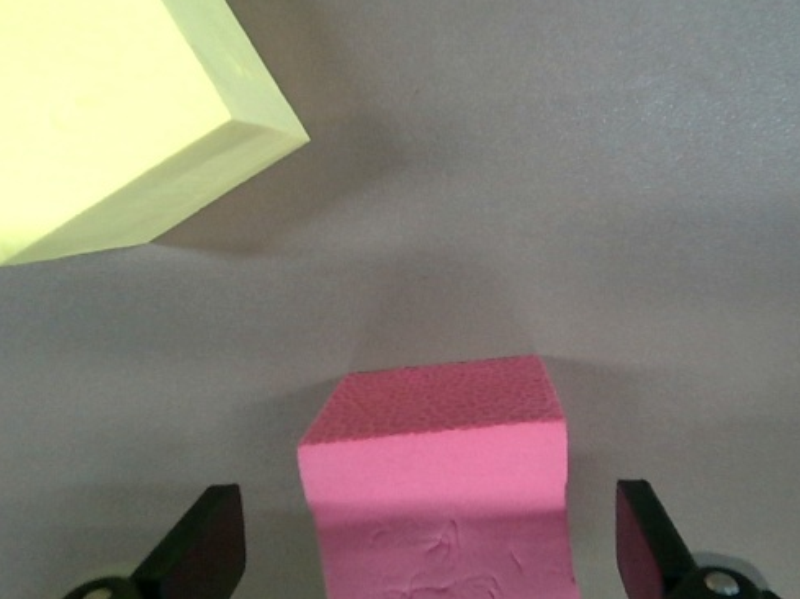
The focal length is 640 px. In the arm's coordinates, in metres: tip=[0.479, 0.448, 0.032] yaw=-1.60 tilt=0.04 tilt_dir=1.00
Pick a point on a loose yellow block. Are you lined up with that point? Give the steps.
Loose yellow block: at (98, 71)
Where the gripper would land: (430, 493)
Error right in the picture ≈ -0.062 m
Error up in the picture ≈ 0.102 m
Picture right, in the arm's axes = (cos(yaw), sin(yaw)) = (cos(-1.60), sin(-1.60)) = (-0.029, -1.000)
Picture up, in the arm's axes = (-sin(yaw), cos(yaw)) = (1.000, -0.029)
Move = error right · picture right + error up · picture up = -0.062 · (-0.029, -1.000) + 0.102 · (1.000, -0.029) = (0.104, 0.059) m
Goal = tip + move = (0.479, 0.448) + (0.104, 0.059) = (0.583, 0.507) m
Distance to move = √(0.104² + 0.059²) = 0.120 m
Lined up (within 0.02 m)? 0.120 ≥ 0.02, so no
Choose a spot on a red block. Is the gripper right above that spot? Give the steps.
Red block: at (444, 508)
Where the gripper would land: (430, 493)
Error right in the picture ≈ 0.006 m
Error up in the picture ≈ 0.009 m, after correcting for the viewing angle (in raw pixels, the point is below the landing spot)
Picture right, in the arm's axes = (cos(yaw), sin(yaw)) = (cos(-1.60), sin(-1.60)) = (-0.029, -1.000)
Picture up, in the arm's axes = (-sin(yaw), cos(yaw)) = (1.000, -0.029)
Move = error right · picture right + error up · picture up = 0.006 · (-0.029, -1.000) + 0.009 · (1.000, -0.029) = (0.009, -0.006) m
Goal = tip + move = (0.479, 0.448) + (0.009, -0.006) = (0.488, 0.442) m
Distance to move = √(0.009² + (-0.006)²) = 0.011 m
Lined up (within 0.02 m)? 0.011 < 0.02, so yes
